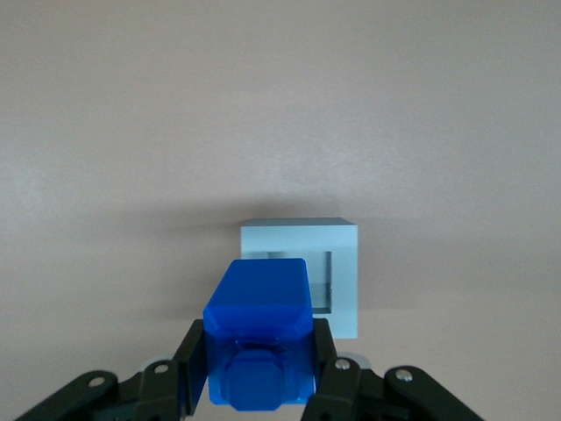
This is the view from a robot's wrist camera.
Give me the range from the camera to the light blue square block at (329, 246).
approximately 262 mm
